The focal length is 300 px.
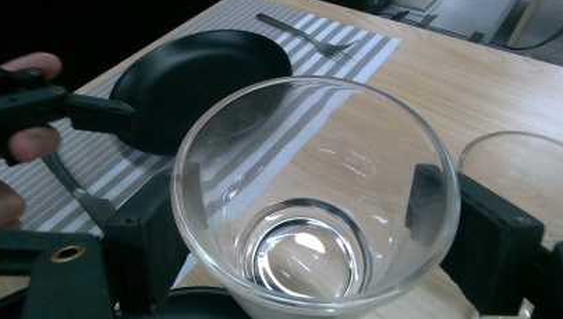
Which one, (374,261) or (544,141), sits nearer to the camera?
(374,261)

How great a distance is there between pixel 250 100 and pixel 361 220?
0.068 m

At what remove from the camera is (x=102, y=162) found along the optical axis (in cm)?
32.4

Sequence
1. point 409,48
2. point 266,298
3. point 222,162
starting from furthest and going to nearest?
point 409,48, point 222,162, point 266,298

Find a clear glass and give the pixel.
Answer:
[314, 205]

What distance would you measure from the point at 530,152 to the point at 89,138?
1.343 ft

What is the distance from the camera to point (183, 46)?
0.404 m

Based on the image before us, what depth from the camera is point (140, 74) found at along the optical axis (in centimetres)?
38.0

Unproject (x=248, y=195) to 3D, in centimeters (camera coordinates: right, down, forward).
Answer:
(-1.4, 1.5, 12.6)

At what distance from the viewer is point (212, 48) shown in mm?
404

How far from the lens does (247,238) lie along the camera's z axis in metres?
0.131

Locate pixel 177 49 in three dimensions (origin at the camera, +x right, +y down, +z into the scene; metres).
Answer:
(-0.138, -0.147, 0.403)

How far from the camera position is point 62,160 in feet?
1.090

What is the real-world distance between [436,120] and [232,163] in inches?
10.56

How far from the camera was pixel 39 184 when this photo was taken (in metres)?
0.316

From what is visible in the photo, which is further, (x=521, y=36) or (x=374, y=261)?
(x=521, y=36)

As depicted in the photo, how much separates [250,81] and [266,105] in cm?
27.3

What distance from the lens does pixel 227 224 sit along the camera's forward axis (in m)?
0.119
